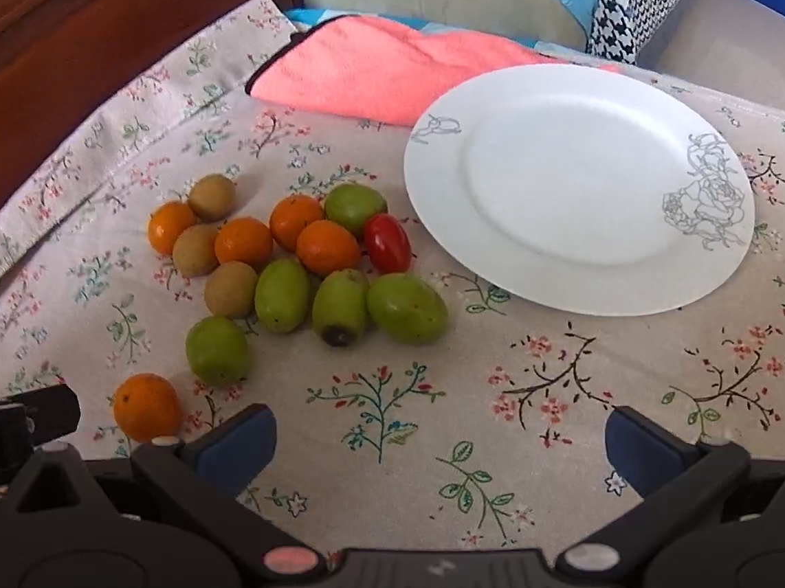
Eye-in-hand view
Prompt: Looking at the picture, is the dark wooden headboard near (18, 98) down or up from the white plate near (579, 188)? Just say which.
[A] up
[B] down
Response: A

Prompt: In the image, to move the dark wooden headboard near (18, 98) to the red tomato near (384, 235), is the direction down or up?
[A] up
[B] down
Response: B

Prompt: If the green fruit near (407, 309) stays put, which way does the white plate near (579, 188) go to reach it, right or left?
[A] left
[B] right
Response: A

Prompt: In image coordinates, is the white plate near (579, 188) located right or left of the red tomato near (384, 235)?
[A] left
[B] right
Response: B

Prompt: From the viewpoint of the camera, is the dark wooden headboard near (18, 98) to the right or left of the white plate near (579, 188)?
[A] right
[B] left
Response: B

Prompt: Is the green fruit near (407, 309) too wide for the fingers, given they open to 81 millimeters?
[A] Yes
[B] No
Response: B

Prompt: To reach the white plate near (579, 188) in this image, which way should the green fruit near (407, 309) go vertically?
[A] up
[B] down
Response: A

